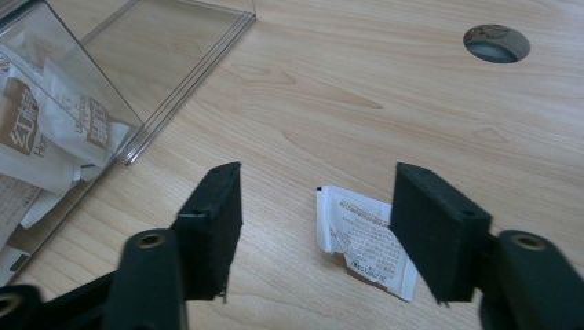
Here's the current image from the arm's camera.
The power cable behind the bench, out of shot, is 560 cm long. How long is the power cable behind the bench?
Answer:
The power cable is 560 cm long.
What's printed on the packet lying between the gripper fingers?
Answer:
Small lines of brown text
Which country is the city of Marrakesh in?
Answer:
Marrakesh is in Morocco.
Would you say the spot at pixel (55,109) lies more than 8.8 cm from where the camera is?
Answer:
yes
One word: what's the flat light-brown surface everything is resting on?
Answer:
Table
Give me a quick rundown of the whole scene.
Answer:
A black two-finger gripper is over a light wood-look surface, with a small white packet with brown print between its fingers. A clear container holding more packets is at the left. There's a round hole in the surface at the upper right.
